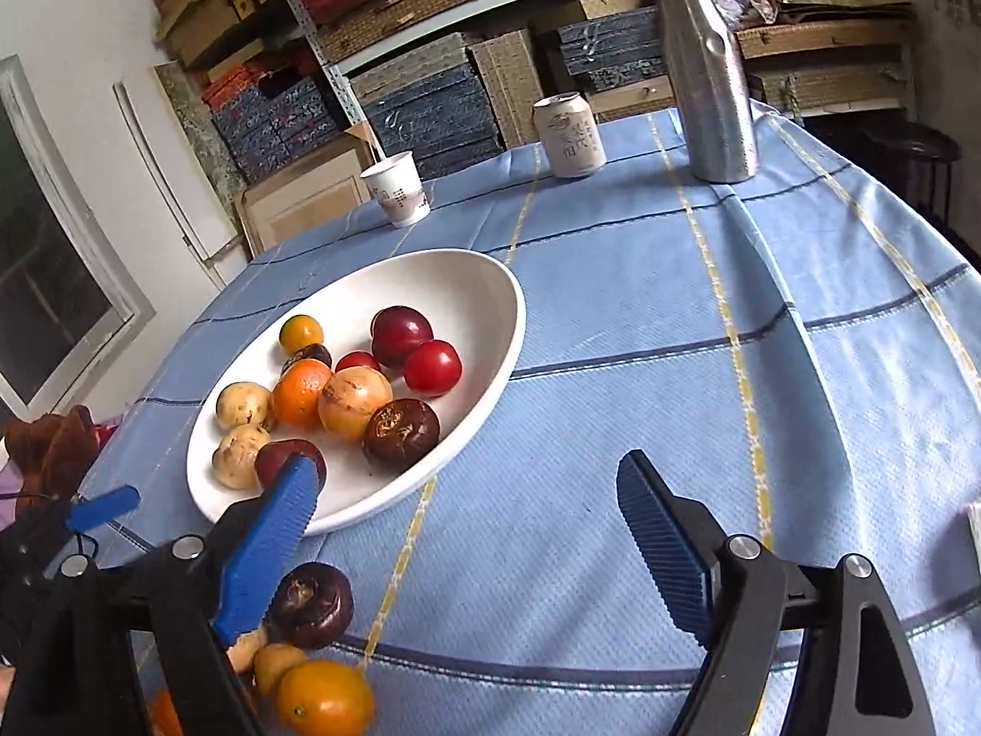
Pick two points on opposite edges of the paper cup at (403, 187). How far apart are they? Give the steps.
Actual span ≈ 5.9 cm
Edges: (378, 202), (419, 179)
Span in the image = √((419 − 378)² + (202 − 179)²) = 47 px
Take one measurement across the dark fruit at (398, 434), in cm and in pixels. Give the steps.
Actual span ≈ 4.1 cm
Edges: (369, 457), (432, 409)
Span in the image = √((432 − 369)² + (457 − 409)²) = 79 px
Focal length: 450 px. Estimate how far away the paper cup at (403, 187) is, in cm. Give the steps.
Distance = focal length × actual span / span in the image = 450 × 5.9 / 47 = 56.5 cm
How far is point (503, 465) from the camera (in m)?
0.21
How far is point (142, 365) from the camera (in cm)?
116.3
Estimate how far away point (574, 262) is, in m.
0.33
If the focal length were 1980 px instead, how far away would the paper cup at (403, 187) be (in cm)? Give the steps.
Distance = focal length × actual span / span in the image = 1980 × 5.9 / 47 = 248.6 cm
